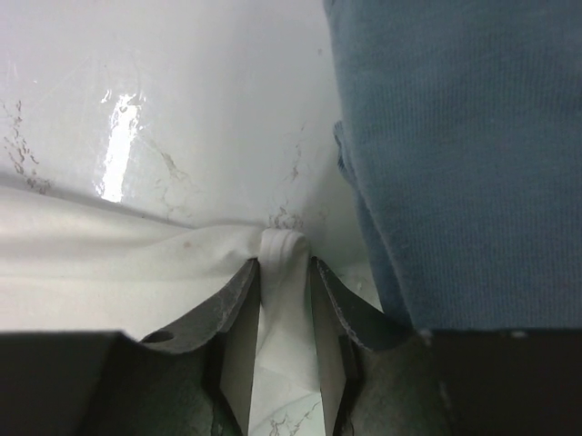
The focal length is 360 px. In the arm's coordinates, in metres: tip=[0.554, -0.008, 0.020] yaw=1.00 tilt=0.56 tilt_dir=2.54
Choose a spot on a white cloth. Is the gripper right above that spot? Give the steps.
White cloth: at (84, 268)
Where the gripper would land: (284, 267)
Offset right in the picture ≈ -0.087 m
Offset up in the picture ≈ -0.001 m
Picture right, in the arm's axes = (cos(yaw), sin(yaw)) = (cos(1.00), sin(1.00)) = (0.540, 0.841)
Picture up, in the arm's axes = (-sin(yaw), cos(yaw)) = (-0.841, 0.540)
Move = offset right × picture right + offset up × picture up = -0.087 × (0.540, 0.841) + (-0.001) × (-0.841, 0.540) = (-0.046, -0.074) m
New position = tip + move = (0.554, -0.008) + (-0.046, -0.074) = (0.508, -0.082) m
Length of the move = √((-0.046)² + (-0.074)²) = 0.087 m
Lined up (within 0.02 m)? 0.087 ≥ 0.02, so no
